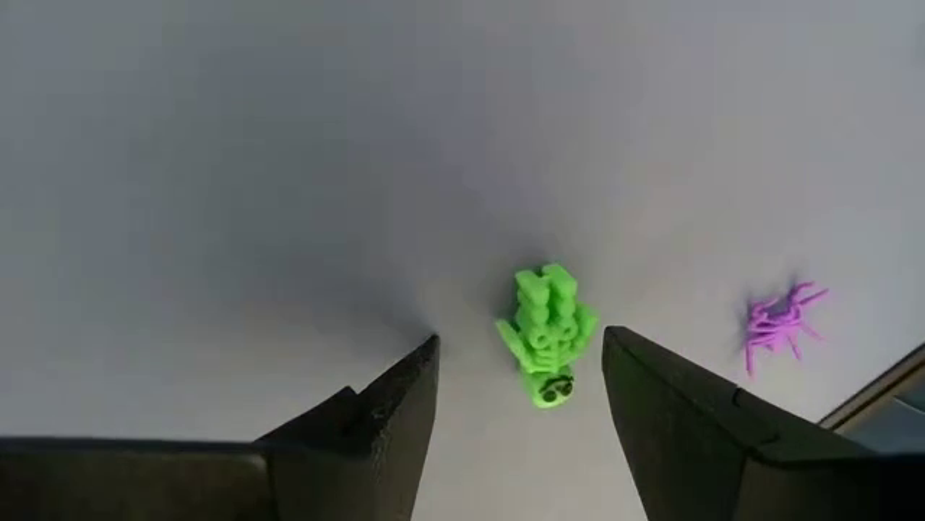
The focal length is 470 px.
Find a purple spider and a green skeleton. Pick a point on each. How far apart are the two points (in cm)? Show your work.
Purple spider: at (775, 316), depth ≈ 14.2 cm
Green skeleton: at (547, 335), depth ≈ 10.1 cm
Offset in the image plane ≈ 7.7 cm
Depth offset = 14.2 - 10.1 = 4.1 cm
Total distance = sqrt(offset in the image plane^2 + depth offset^2) = sqrt(7.7^2 + 4.1^2) = 8.7 cm
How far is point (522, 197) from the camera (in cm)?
9.7
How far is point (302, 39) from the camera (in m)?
0.071
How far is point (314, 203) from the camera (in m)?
0.084
